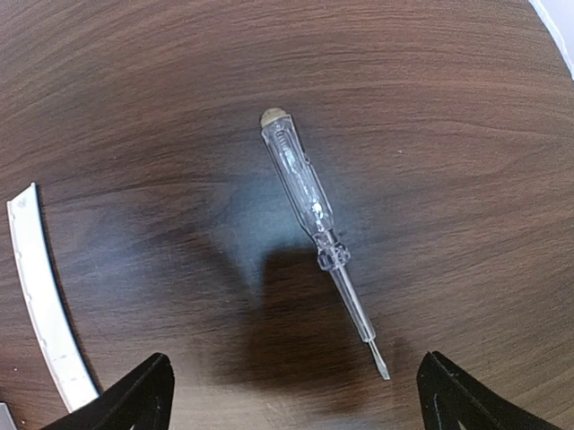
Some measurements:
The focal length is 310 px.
The separation between the fingertips and the screwdriver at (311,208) measures 0.067 meters.
For alignment with the white cover strip at (65,362), the direction of travel is left.
To be level with the white cover strip at (65,362), the gripper must still advance 0.016 meters.
Pointing the TCP at the white cover strip at (65,362) means moving it in the image down.
